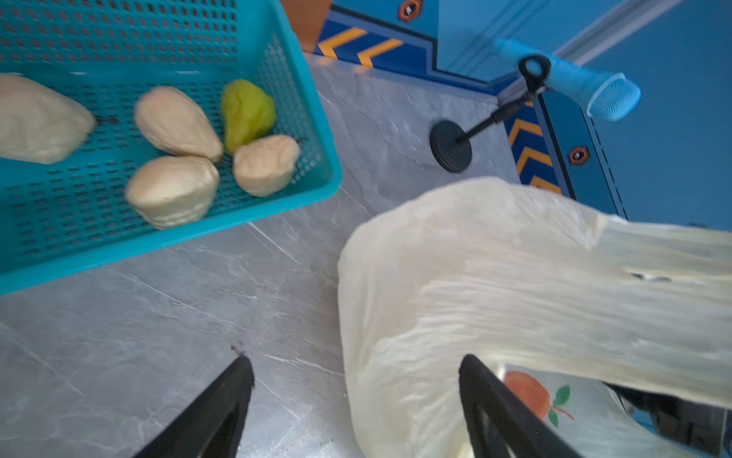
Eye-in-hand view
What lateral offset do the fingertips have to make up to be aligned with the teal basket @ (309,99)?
60 mm to the left, more or less.
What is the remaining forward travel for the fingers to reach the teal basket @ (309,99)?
Close to 281 mm.
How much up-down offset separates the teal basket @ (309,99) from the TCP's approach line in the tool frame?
Around 74 mm up, I think.
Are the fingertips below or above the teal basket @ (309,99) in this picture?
The fingertips appear below the teal basket @ (309,99) in the picture.
